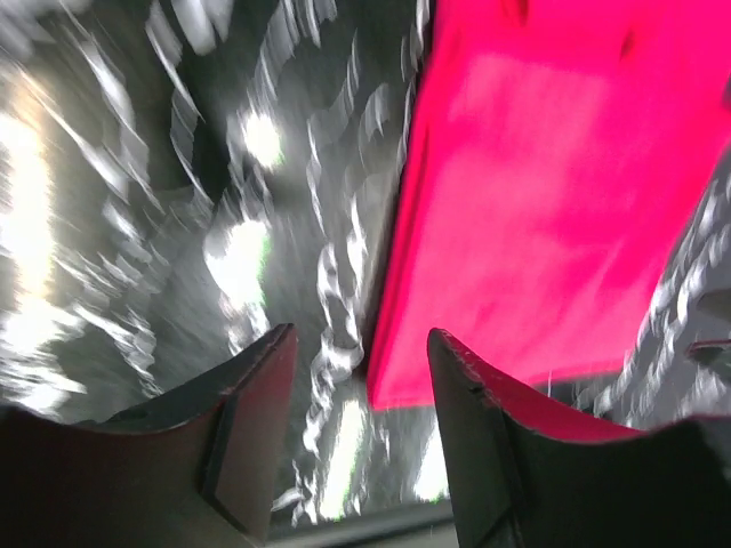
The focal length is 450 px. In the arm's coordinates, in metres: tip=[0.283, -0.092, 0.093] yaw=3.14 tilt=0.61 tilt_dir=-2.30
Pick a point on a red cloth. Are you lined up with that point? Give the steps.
Red cloth: at (572, 125)
Going straight down, the gripper lands at: (290, 252)
Gap right in the image ~ 0.151 m
Gap up in the image ~ 0.059 m
Image right, in the arm's axes = (cos(yaw), sin(yaw)) = (cos(3.14), sin(3.14)) = (-1.000, 0.002)
Image up, in the arm's axes = (-sin(yaw), cos(yaw)) = (-0.002, -1.000)
Move = gap right * image right + gap up * image up = 0.151 * (-1.000, 0.002) + 0.059 * (-0.002, -1.000) = (-0.151, -0.059) m
New position = tip + move = (0.283, -0.092) + (-0.151, -0.059) = (0.132, -0.151) m
Distance to move = sqrt((-0.151)**2 + (-0.059)**2) = 0.162 m
Lined up (within 0.02 m)? 0.162 >= 0.02, so no
